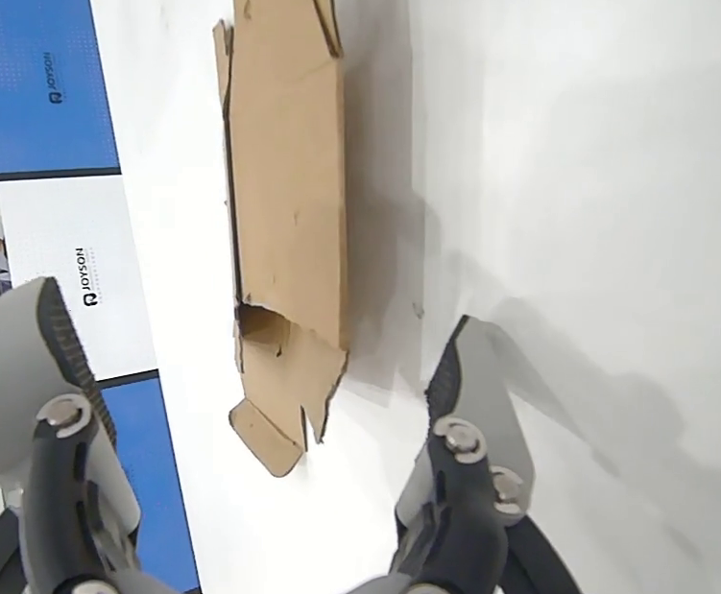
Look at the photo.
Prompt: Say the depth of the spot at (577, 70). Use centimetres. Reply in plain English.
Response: The photo places the spot at (577, 70) at a depth of 10.2 centimeters.

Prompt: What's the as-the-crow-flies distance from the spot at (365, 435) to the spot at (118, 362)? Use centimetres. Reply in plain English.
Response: The real-world distance between the spot at (365, 435) and the spot at (118, 362) is approximately 286.4 centimeters.

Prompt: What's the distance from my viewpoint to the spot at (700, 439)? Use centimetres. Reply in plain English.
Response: The z-distance from the camera to the spot at (700, 439) is 9.3 centimeters.

